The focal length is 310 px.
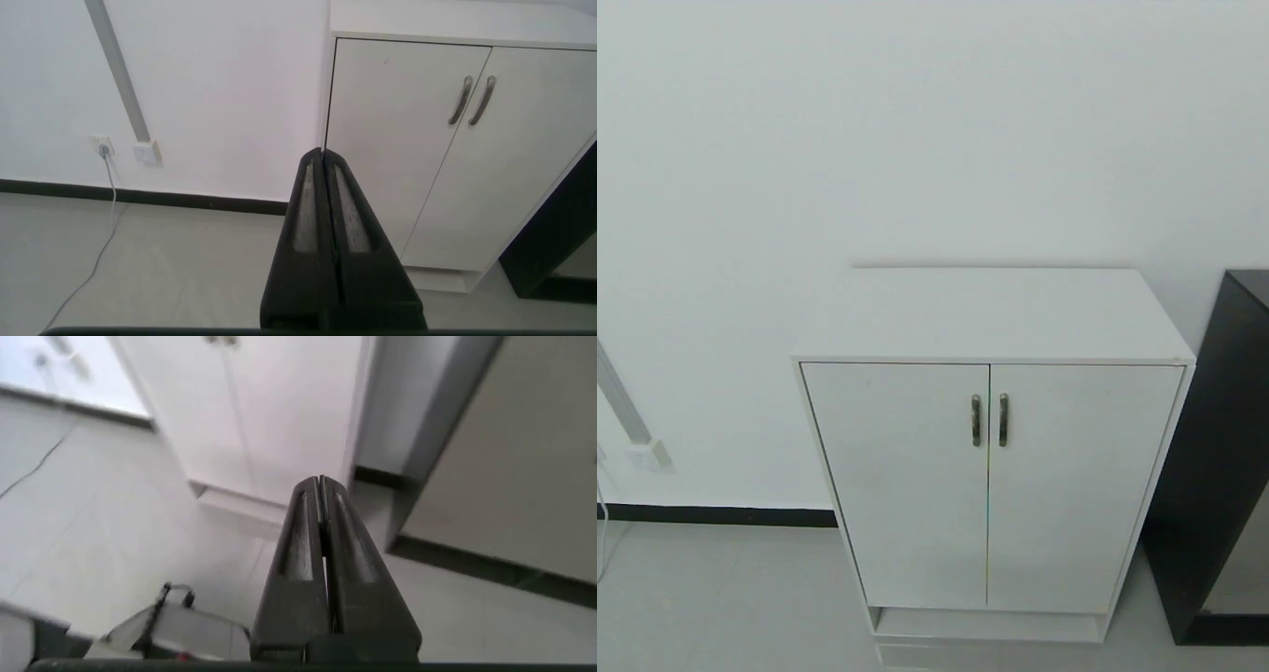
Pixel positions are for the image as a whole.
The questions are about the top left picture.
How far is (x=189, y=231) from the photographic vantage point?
1089 millimetres

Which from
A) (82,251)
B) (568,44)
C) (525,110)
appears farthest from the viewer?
(82,251)

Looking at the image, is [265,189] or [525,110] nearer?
[525,110]

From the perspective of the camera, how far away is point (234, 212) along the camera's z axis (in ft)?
3.809

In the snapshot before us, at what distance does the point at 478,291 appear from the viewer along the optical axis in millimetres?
963

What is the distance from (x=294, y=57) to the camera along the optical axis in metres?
0.770

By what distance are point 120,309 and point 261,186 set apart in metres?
0.565

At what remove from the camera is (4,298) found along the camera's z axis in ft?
2.985

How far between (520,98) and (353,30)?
31.3 centimetres

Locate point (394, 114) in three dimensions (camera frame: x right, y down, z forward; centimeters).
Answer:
(17.4, -10.4, 54.8)

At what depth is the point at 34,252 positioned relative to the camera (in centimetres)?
102.0

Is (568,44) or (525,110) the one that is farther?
(525,110)

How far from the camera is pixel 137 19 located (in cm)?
73.7

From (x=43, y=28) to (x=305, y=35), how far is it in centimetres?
67.3

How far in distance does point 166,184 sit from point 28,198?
0.597 m

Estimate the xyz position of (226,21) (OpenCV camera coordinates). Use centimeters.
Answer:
(-17.3, -36.3, 72.7)

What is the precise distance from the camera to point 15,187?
118.4 cm
